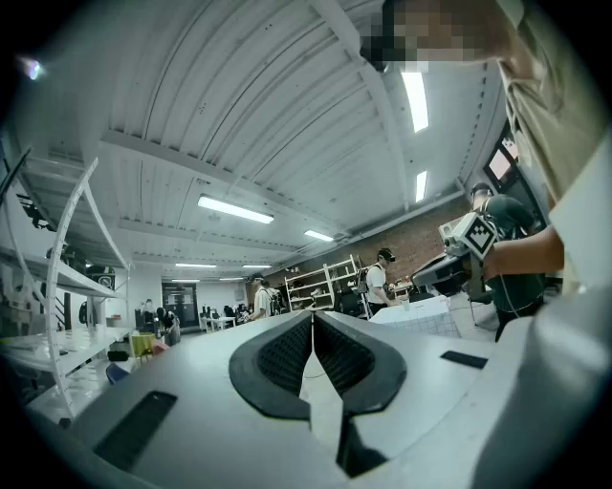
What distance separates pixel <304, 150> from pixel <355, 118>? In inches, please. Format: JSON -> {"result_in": 28.8}
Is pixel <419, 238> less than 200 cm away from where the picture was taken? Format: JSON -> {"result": false}
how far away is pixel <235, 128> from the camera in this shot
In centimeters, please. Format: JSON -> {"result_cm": 119.3}
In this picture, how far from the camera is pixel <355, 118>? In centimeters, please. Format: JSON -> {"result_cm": 133.0}
